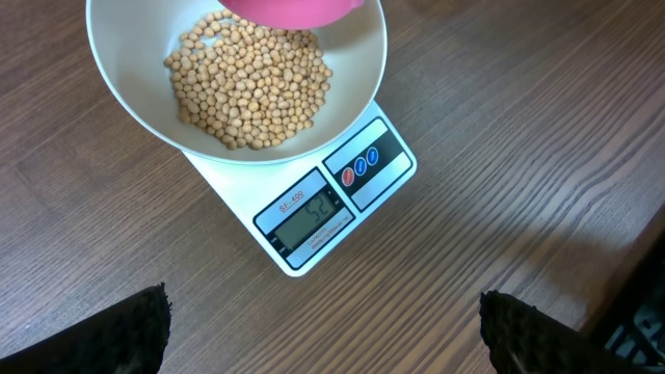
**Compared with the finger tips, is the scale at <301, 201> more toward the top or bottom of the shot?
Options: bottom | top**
top

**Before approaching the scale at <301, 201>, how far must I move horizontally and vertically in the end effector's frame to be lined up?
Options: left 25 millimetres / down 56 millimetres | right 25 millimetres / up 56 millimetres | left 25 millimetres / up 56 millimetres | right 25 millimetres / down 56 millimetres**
left 25 millimetres / down 56 millimetres

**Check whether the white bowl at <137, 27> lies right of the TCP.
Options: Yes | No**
No

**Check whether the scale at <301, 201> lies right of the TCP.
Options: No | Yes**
No

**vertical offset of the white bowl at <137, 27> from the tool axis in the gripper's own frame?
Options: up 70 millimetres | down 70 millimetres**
up 70 millimetres

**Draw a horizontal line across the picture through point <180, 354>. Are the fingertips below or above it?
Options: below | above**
above

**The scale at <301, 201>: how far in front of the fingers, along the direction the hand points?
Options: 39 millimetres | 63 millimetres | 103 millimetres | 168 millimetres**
168 millimetres

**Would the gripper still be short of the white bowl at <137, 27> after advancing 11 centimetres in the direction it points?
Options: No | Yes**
Yes

